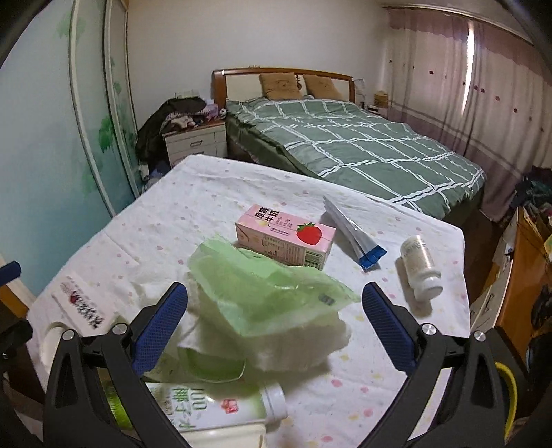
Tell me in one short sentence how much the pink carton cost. I can't tell the carton's price from the photo.
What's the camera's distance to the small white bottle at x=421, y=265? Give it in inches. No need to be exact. 8
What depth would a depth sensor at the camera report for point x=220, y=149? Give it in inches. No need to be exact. 74
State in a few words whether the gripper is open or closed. It is open.
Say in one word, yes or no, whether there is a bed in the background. Yes
